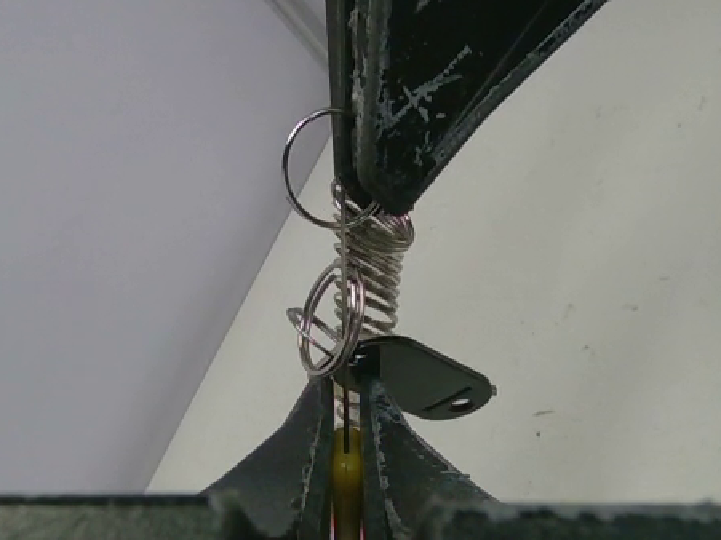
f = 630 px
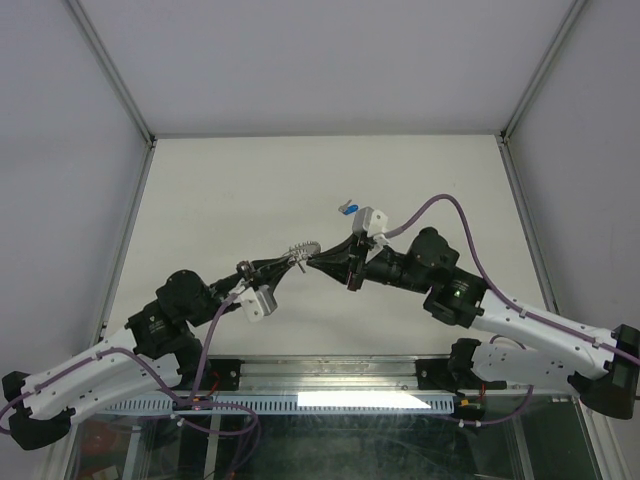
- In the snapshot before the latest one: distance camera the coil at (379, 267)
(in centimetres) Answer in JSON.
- {"value_cm": 15}
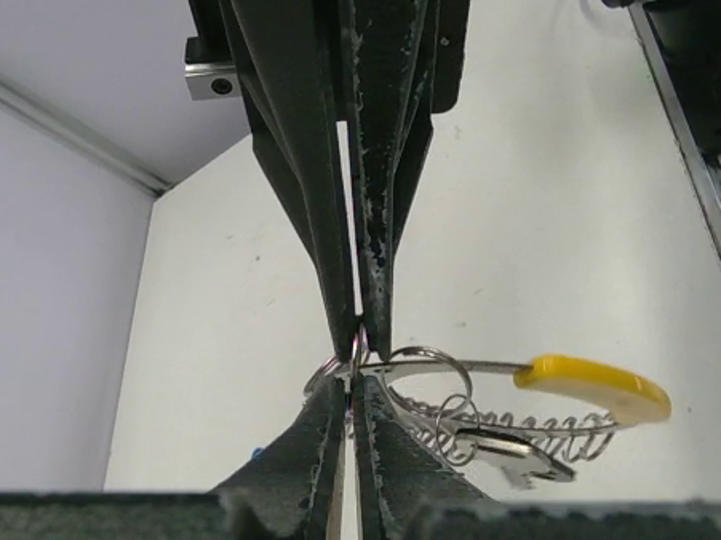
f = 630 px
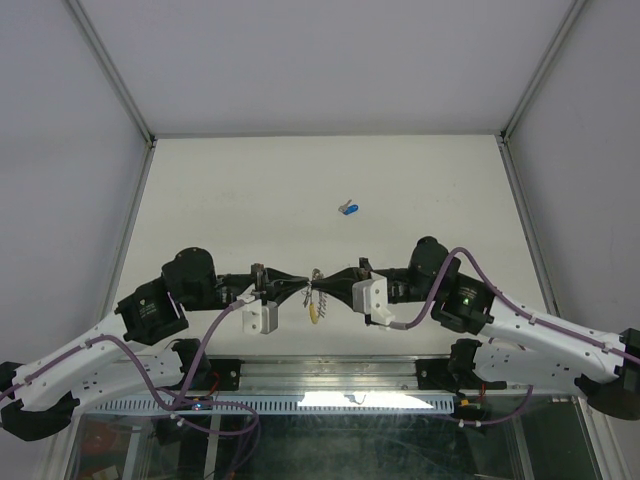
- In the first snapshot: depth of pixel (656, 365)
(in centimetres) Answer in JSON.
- {"value_cm": 41}
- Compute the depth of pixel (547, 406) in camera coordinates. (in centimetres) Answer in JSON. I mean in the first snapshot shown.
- {"value_cm": 44}
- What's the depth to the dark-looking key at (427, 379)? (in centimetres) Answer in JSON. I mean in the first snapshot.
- {"value_cm": 15}
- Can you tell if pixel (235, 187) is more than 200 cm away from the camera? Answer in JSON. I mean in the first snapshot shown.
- {"value": false}
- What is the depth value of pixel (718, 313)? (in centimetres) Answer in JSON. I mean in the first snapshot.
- {"value_cm": 40}
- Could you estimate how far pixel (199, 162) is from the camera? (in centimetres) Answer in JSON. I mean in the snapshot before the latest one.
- {"value_cm": 101}
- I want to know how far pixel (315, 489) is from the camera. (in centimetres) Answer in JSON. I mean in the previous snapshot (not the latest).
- {"value_cm": 8}
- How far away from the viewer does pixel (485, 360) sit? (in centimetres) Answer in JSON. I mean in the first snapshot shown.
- {"value_cm": 50}
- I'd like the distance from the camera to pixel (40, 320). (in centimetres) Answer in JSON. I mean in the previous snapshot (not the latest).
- {"value_cm": 79}
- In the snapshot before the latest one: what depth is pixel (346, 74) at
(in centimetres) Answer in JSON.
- {"value_cm": 13}
